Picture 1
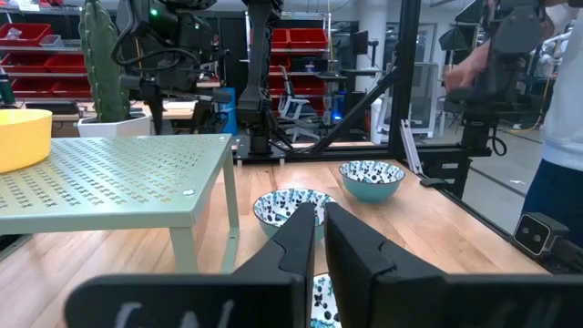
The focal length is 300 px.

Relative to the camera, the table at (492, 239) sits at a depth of 43 centimeters.
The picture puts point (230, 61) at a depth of 430 centimeters.
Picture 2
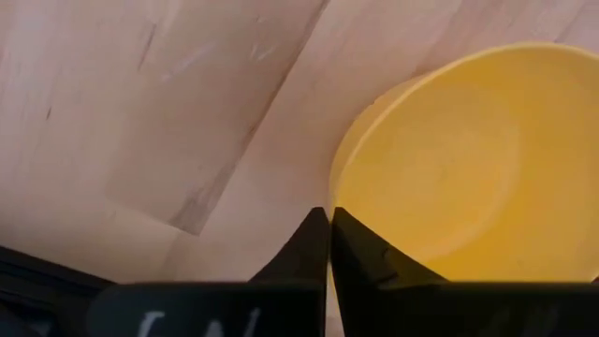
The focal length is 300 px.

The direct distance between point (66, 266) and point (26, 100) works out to 8 centimeters.
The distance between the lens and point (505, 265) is 15 centimeters.
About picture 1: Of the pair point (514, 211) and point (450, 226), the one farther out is point (514, 211).
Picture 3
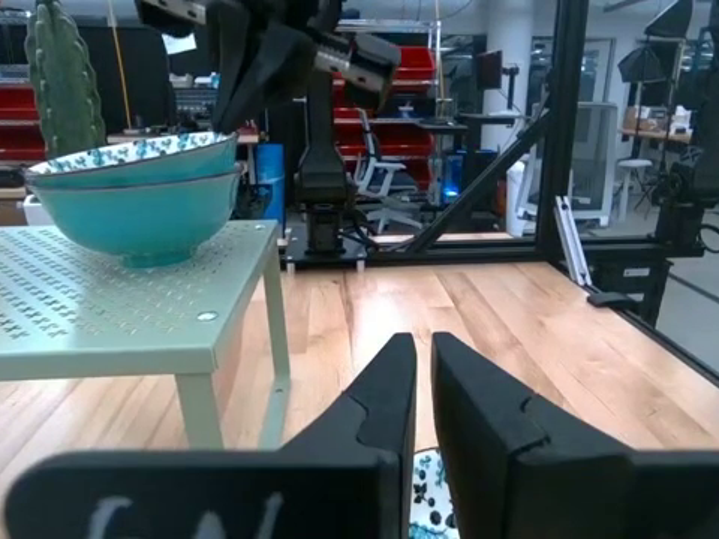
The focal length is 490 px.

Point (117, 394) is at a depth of 45 centimeters.
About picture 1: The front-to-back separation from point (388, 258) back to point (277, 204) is 37 centimeters.
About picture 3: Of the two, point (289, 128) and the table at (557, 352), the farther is point (289, 128).
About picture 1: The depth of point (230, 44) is 422 centimeters.
